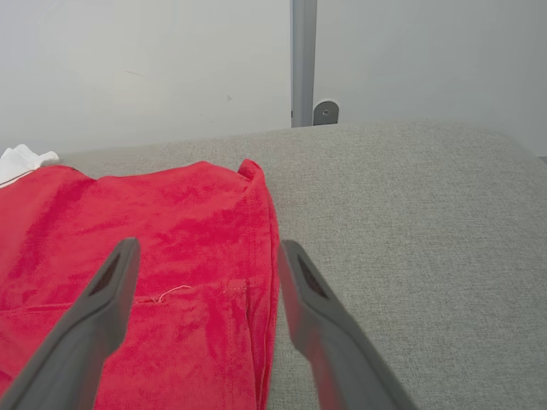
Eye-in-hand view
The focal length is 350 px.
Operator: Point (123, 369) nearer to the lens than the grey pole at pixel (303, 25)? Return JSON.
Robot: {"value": true}
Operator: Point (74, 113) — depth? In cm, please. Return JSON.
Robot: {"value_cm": 56.5}
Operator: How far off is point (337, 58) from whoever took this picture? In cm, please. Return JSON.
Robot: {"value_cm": 63.7}
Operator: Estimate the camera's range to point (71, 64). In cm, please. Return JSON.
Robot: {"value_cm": 50.4}
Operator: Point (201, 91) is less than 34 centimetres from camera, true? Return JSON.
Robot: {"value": false}
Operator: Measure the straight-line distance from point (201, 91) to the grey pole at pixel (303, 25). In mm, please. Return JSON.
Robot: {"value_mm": 193}
